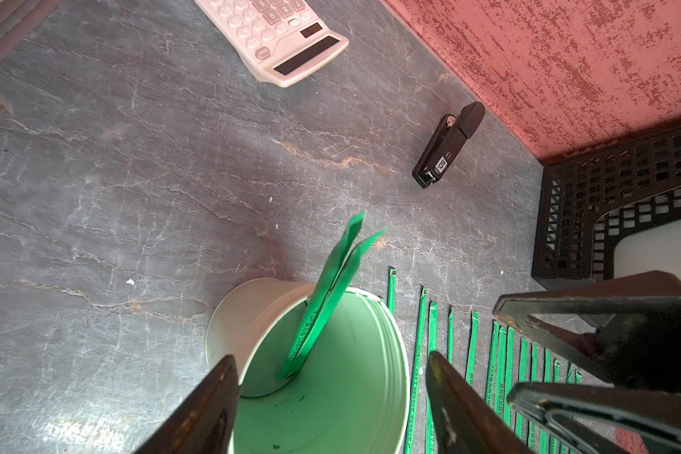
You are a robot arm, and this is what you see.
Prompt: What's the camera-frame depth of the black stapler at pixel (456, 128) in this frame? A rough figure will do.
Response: It's roughly 40 cm from the lens.

